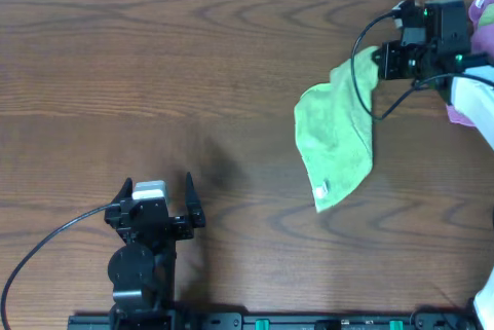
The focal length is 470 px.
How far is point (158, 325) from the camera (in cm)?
61.1
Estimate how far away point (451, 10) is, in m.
0.674
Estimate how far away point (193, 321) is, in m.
0.712
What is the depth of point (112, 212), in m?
0.683
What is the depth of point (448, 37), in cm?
68.7
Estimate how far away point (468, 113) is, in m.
0.621
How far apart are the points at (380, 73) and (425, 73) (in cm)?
8.8
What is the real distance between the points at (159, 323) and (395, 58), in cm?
54.0
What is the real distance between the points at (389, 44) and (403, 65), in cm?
4.2
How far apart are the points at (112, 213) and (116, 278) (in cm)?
14.0
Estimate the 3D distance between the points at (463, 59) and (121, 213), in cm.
53.6
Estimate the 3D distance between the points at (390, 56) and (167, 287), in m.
0.497
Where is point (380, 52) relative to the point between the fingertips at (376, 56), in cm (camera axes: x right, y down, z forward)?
0.5, -0.1, -2.4
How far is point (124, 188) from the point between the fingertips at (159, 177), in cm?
5.7
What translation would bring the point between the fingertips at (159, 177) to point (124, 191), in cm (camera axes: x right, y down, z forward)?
-4.0, 1.9, -4.0
